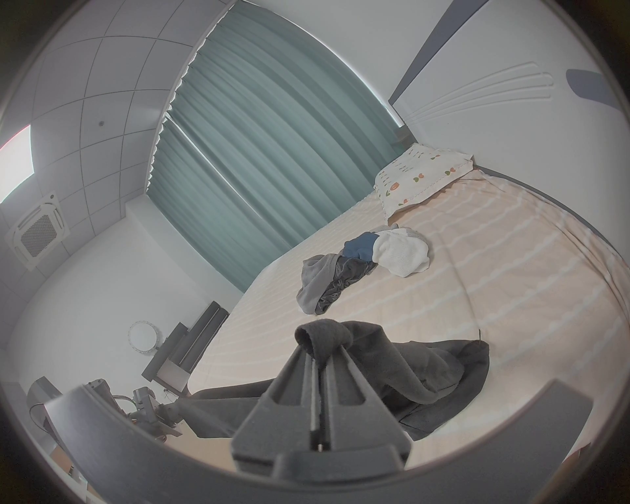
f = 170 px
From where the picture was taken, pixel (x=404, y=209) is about 2.1 ft away.
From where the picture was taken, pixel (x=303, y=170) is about 5.1 ft away.
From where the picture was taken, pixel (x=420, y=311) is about 1.0 ft away.
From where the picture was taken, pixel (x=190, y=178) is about 6.2 ft away.
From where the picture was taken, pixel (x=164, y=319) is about 6.6 ft away.
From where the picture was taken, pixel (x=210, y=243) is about 8.2 ft away.
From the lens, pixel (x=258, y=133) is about 4.7 ft away.
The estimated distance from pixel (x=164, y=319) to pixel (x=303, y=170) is 9.6 ft.
